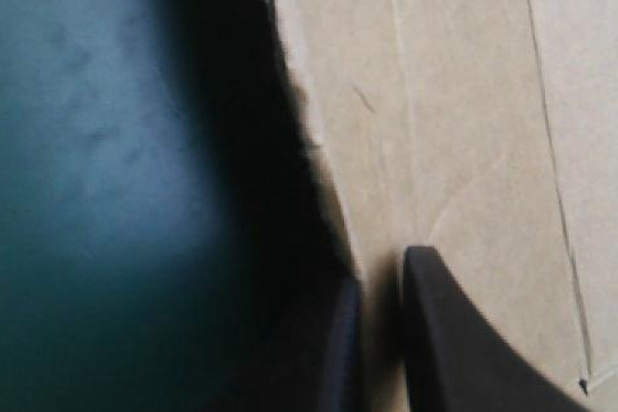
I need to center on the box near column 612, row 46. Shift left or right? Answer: right
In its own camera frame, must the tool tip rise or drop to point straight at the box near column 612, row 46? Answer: up
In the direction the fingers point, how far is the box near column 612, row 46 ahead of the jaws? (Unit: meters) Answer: 0.09 m
